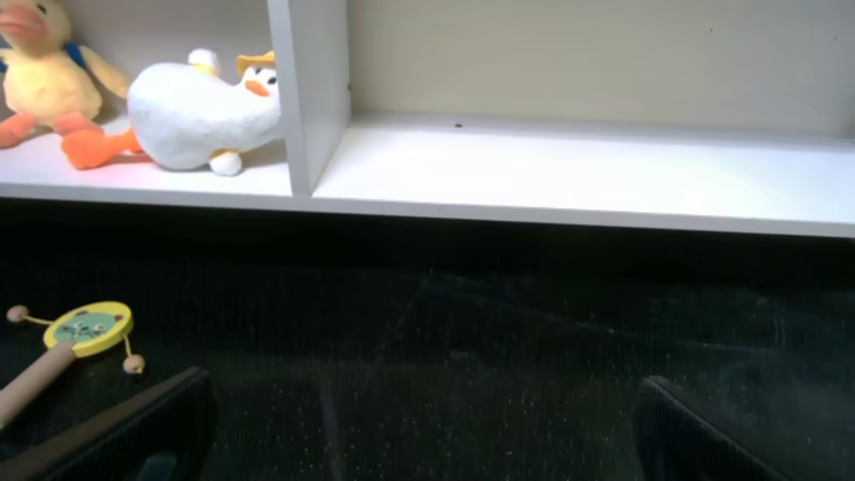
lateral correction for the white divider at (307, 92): left by 8.3 cm
